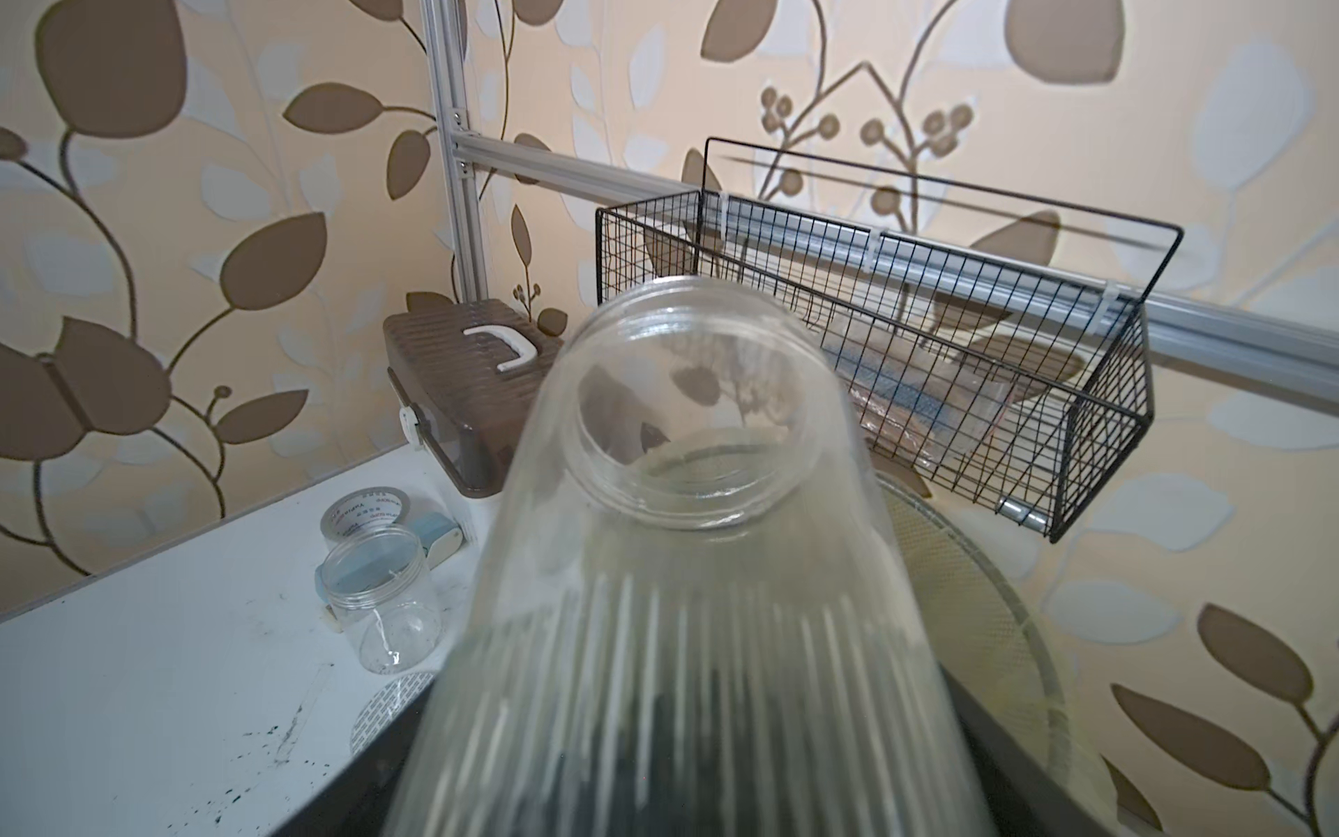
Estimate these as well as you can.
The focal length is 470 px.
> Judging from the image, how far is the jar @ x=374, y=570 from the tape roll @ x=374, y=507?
The distance is about 181 millimetres.
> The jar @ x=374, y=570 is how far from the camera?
It's about 490 millimetres away.
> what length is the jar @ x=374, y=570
Best guess, 143 millimetres.
